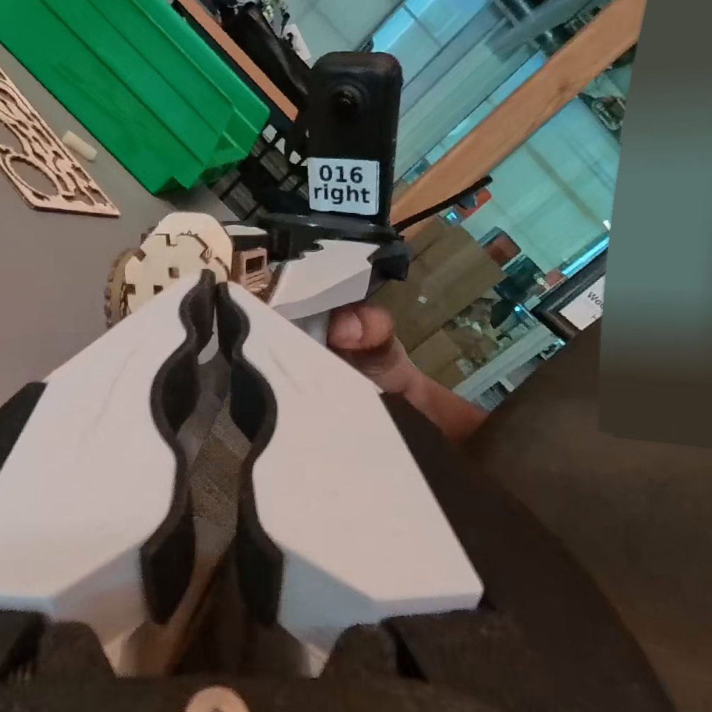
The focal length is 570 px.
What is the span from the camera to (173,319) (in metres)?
0.107

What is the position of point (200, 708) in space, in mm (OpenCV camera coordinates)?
(-14, 32, 51)

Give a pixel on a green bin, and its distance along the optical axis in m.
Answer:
[90,50], 0.405 m

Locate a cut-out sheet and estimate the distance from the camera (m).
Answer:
(1, 117), 0.320 m

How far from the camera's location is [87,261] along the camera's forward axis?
0.299 m

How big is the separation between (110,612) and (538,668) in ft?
0.152

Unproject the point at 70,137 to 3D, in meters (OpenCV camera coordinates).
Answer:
(-0.208, -0.160, 0.378)

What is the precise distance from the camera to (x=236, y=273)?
163 mm

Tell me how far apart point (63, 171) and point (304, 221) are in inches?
7.14

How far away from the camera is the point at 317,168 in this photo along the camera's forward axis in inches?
12.22

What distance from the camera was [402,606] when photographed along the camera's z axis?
0.068 meters

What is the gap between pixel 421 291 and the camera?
4.371 meters

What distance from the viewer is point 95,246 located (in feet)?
1.047

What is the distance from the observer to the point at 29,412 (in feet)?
0.265
